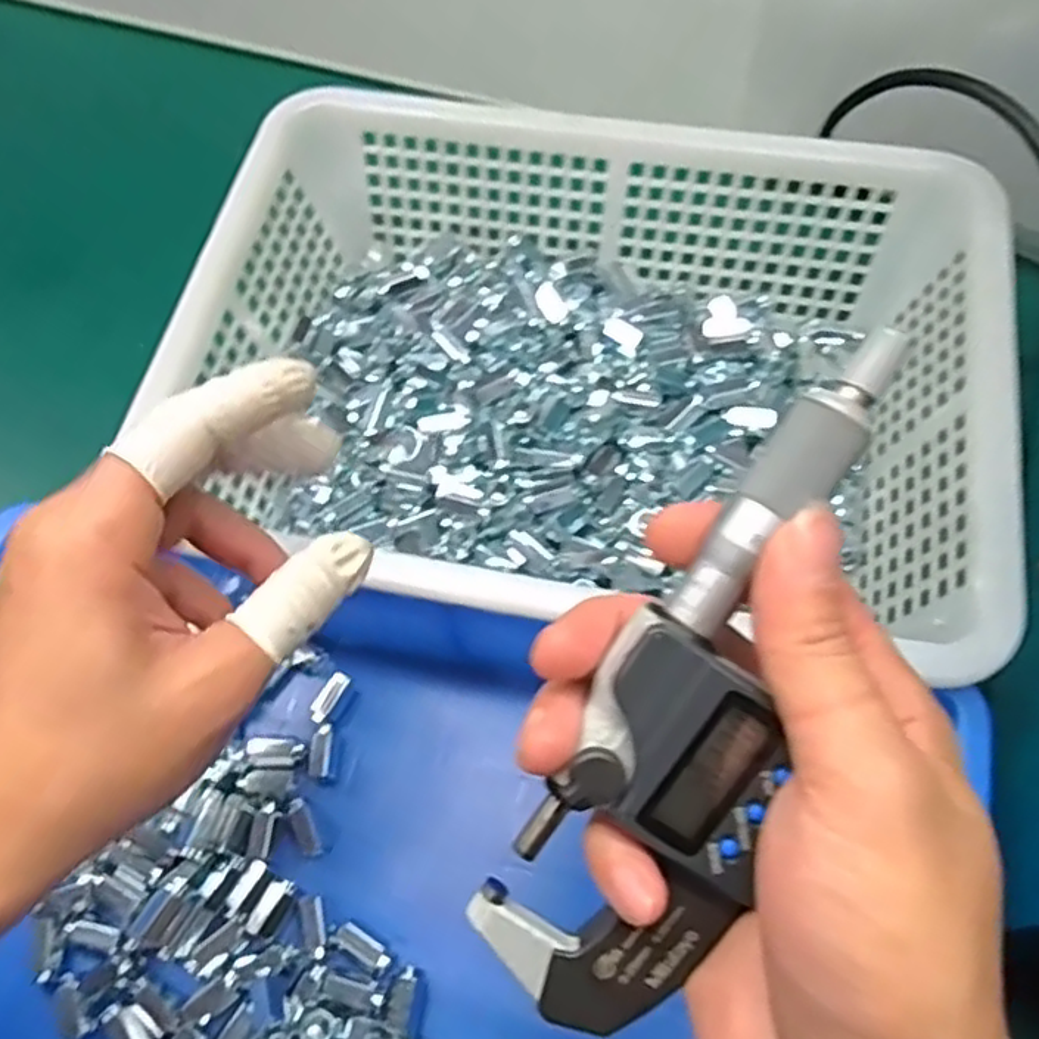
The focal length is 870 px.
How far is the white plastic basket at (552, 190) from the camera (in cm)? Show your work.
Edge pixels: (128, 406), (1022, 555)
True size ≈ 38.5 cm
Apparent size = √((1022 − 128)² + (555 − 406)²) = 906 px
Depth = focal length × true size / apparent size = 870 × 38.5 / 906 = 37.0 cm
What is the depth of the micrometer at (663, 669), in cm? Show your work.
Edge pixels: (908, 334), (537, 1013)
True size ≈ 16.5 cm
Apparent size = √((908 − 537)² + (1013 − 334)²) = 774 px
Depth = focal length × true size / apparent size = 870 × 16.5 / 774 = 18.5 cm
